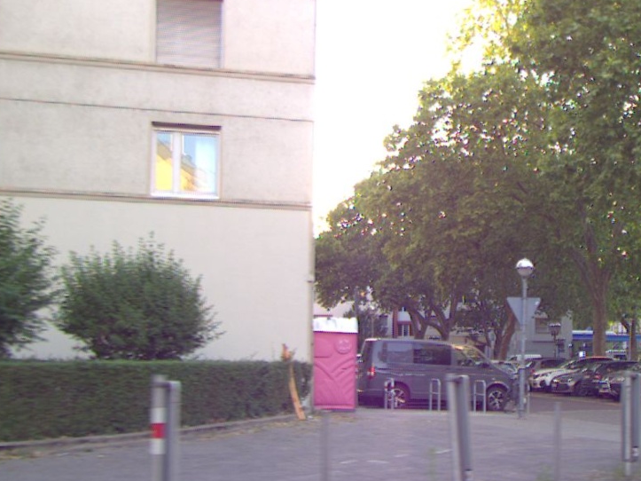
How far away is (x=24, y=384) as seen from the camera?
11.3 metres

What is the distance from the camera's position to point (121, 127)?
21158mm

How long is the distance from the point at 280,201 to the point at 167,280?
20.6ft

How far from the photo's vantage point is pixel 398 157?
134ft

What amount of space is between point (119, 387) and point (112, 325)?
2.81m

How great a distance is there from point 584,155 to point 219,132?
11087 millimetres

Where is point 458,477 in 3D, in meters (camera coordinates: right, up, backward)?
(1.28, -2.09, -7.81)

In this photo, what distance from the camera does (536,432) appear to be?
1344 centimetres

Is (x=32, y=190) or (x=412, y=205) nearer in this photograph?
(x=32, y=190)

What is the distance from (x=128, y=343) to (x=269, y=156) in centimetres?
779

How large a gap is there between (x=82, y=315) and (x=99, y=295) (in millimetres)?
451

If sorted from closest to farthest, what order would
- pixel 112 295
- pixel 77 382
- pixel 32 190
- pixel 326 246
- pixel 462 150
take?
pixel 77 382 → pixel 112 295 → pixel 32 190 → pixel 462 150 → pixel 326 246

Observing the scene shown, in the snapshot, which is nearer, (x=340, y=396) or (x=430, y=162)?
(x=340, y=396)

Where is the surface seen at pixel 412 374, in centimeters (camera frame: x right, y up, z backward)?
(265, -367, -2460)

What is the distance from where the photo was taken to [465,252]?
52612 mm

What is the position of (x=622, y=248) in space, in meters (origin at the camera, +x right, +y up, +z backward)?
(15.07, -0.36, -42.61)

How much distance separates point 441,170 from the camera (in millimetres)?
49211

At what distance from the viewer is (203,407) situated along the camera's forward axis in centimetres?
1407

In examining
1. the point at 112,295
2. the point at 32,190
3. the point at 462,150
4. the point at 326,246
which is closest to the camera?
the point at 112,295

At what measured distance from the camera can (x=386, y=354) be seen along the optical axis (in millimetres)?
24619

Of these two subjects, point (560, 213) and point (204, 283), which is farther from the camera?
point (560, 213)

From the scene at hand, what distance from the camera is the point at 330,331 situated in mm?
21831

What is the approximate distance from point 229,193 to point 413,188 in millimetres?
21049
